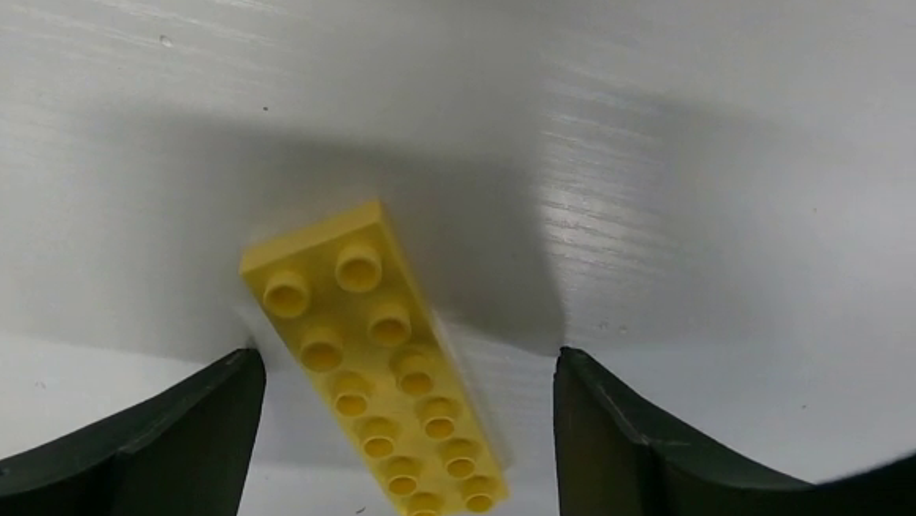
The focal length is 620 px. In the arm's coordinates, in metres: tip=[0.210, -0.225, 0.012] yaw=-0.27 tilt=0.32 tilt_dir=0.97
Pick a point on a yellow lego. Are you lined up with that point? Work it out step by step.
Yellow lego: pixel (335, 286)
Going straight down, the gripper lands at: (387, 365)
Offset right in the image ≈ -0.010 m
Offset up in the image ≈ 0.026 m
Image right, in the arm's axes = (cos(yaw), sin(yaw)) = (cos(-0.27), sin(-0.27)) = (0.964, -0.267)
Image up, in the arm's axes = (-sin(yaw), cos(yaw)) = (0.267, 0.964)
Move = offset right × image right + offset up × image up = -0.010 × (0.964, -0.267) + 0.026 × (0.267, 0.964) = (-0.003, 0.028) m
Target = tip + move = (0.210, -0.225) + (-0.003, 0.028) = (0.207, -0.197) m
Length of the move = √((-0.003)² + 0.028²) = 0.028 m
Lined up (within 0.02 m)? 0.028 ≥ 0.02, so no
